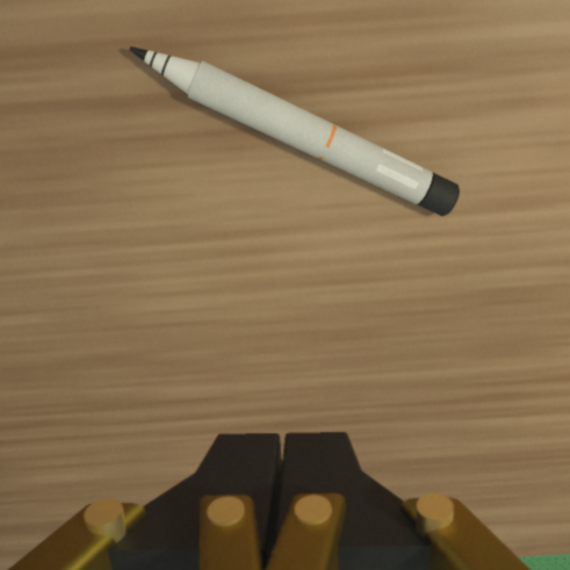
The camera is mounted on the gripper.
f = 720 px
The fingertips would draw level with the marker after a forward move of 0.127 meters.
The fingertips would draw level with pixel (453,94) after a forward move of 0.139 meters.
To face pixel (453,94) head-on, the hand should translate 0.043 meters right and 0.025 meters up.
